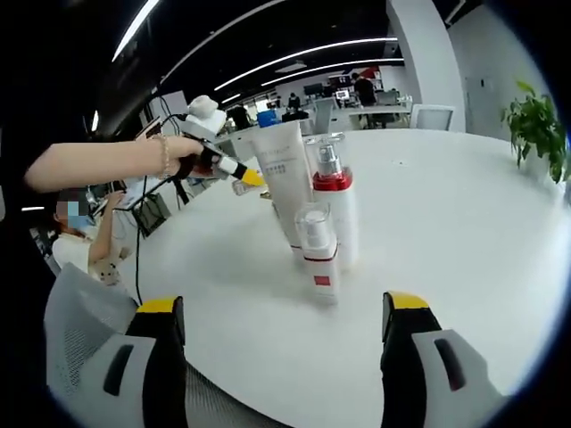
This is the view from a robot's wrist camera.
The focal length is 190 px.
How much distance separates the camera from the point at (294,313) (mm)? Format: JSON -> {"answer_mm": 203}
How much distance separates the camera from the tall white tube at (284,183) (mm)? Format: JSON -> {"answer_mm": 206}
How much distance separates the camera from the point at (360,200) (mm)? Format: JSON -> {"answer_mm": 363}
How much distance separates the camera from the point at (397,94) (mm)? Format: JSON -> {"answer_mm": 2747}
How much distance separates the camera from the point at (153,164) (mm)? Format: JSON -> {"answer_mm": 229}
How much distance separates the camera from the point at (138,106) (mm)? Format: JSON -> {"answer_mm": 462}
